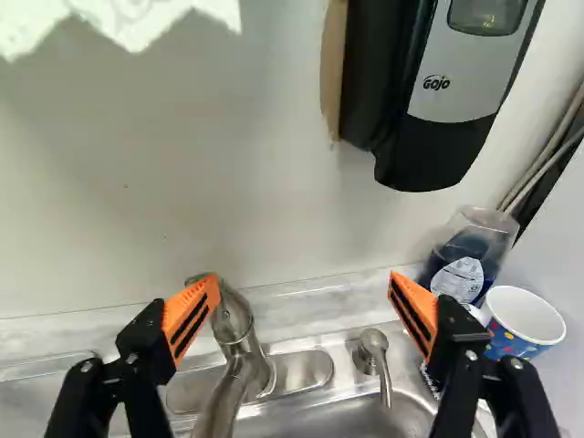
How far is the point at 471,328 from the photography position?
10.8 cm

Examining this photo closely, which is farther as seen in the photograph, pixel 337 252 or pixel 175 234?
pixel 337 252

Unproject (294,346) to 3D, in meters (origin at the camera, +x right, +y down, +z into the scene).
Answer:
(-0.011, 0.212, 0.388)

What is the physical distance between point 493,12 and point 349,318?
433mm

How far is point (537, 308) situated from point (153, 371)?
430 mm

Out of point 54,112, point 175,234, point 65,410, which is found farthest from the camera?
point 175,234

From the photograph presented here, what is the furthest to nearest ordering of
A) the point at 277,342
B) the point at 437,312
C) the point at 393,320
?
the point at 393,320 > the point at 277,342 > the point at 437,312

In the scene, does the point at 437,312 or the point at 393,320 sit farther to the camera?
the point at 393,320

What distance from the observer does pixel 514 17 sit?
129mm

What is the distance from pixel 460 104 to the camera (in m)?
0.157

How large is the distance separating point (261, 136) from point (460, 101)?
179 mm

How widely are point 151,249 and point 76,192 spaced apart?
103mm

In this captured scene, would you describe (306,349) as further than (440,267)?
Yes

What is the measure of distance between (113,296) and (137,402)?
0.341 m

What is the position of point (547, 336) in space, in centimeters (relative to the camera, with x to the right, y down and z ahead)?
(30.2, 13.3, 25.5)

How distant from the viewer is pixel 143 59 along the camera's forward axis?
182mm

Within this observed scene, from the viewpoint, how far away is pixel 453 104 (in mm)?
156

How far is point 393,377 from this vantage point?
13.74 inches

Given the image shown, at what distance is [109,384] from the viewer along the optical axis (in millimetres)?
100

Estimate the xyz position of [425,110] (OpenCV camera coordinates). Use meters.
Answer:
(0.092, -0.086, 0.158)

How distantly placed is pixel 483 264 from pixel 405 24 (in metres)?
0.307

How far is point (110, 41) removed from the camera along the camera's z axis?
0.171 meters

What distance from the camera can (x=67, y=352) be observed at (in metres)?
0.350
